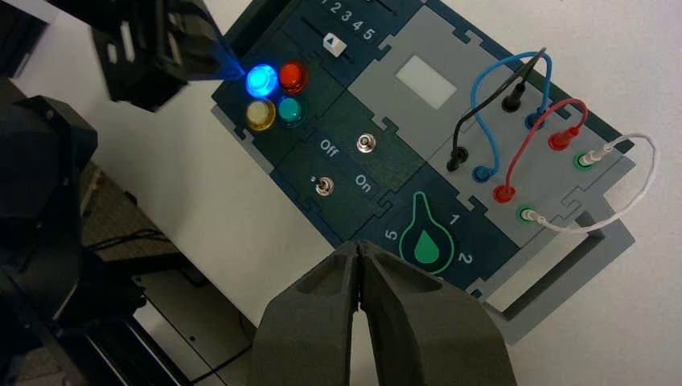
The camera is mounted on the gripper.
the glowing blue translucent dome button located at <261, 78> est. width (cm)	3
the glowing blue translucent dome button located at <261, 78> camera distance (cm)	33
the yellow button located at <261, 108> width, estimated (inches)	1
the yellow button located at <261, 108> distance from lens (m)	0.33
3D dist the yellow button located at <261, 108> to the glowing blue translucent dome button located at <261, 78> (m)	0.03
